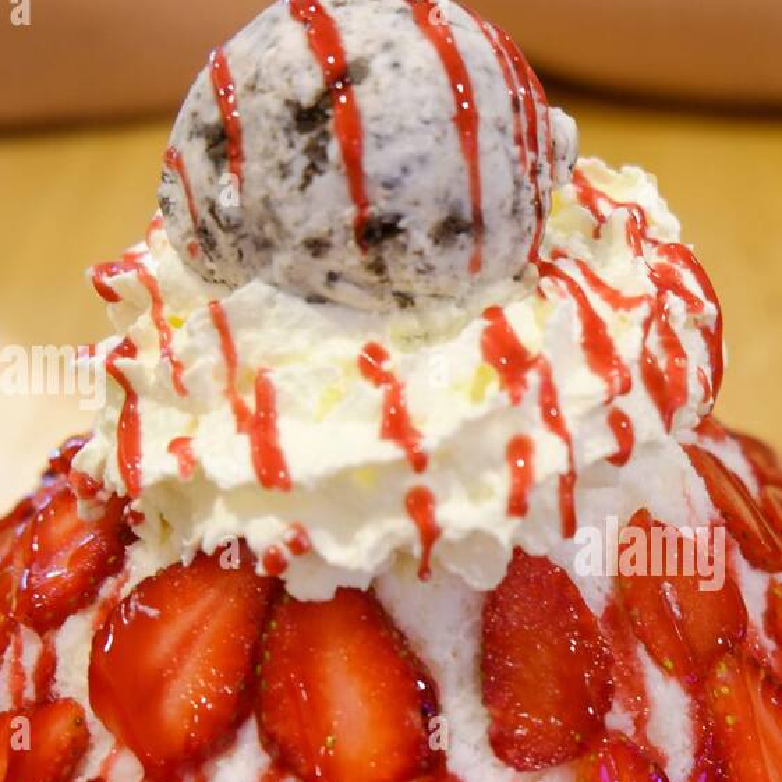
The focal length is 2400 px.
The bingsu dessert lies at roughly 395 millimetres from the camera.
